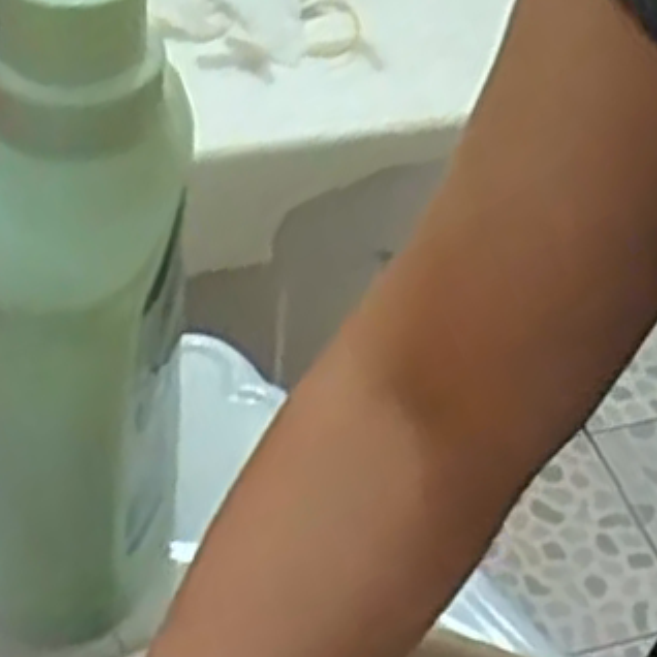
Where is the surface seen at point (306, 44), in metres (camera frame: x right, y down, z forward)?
(-0.014, -0.176, 0.815)

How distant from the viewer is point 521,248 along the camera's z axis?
34.7cm

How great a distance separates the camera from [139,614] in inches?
22.46

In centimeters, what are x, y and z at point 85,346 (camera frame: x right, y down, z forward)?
(-8.2, 0.6, 44.2)

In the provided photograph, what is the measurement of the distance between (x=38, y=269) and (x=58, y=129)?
0.04 m

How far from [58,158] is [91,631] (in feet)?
0.78

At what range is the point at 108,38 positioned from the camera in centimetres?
40.8

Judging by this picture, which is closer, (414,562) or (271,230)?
(414,562)

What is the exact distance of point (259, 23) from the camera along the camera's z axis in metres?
0.83

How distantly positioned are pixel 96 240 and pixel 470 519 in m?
0.15

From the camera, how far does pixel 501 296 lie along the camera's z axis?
358 mm

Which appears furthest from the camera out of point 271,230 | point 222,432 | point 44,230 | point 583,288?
point 271,230

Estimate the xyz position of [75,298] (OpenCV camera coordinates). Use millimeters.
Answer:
(-82, -10, 425)

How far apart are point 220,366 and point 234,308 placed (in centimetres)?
10.9

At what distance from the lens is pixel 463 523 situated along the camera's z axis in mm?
404

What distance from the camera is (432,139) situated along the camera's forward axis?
0.78 meters

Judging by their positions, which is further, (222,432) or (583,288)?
(222,432)

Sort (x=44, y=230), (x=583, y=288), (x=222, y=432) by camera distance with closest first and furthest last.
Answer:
(x=583, y=288) → (x=44, y=230) → (x=222, y=432)

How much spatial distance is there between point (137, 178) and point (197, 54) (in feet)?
1.26

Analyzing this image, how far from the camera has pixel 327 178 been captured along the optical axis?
762 millimetres

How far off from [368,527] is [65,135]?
0.15 metres

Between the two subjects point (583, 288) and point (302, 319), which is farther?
point (302, 319)

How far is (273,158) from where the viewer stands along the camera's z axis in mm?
738
